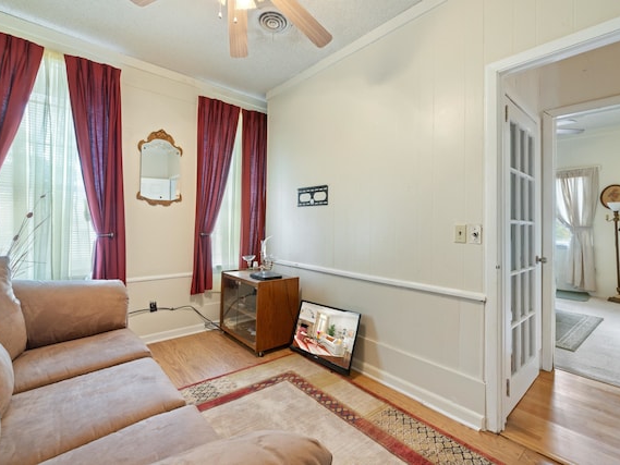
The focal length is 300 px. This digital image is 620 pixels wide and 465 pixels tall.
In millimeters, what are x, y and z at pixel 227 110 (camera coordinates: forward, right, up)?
(3352, -920, 1364)

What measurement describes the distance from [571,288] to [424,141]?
5.17m

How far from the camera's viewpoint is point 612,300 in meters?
4.58

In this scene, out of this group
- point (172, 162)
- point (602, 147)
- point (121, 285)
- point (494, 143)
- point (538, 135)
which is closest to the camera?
point (494, 143)

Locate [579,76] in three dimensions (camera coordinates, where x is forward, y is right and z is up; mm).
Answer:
(2331, 2156, 1248)

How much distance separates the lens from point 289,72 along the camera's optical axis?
3.06 metres

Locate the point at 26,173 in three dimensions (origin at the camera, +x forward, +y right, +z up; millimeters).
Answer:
(2382, -2207, 460)

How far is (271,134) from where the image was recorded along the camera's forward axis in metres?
3.51

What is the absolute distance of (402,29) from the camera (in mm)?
2155

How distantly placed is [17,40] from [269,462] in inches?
128

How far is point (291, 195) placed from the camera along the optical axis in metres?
3.21

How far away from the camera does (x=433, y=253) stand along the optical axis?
1990mm

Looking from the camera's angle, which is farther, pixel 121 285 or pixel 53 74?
pixel 53 74

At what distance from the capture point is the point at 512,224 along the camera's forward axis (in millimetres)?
1931

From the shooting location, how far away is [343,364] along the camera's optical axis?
92.4 inches

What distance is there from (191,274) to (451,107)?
2.86 metres

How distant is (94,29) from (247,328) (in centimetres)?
282

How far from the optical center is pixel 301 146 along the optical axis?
3.07 m

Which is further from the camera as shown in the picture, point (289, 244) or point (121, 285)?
point (289, 244)

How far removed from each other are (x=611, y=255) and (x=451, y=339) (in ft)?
16.1

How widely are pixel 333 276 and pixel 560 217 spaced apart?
16.6 ft

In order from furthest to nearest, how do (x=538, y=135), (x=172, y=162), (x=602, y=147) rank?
1. (x=602, y=147)
2. (x=172, y=162)
3. (x=538, y=135)

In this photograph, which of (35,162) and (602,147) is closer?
(35,162)
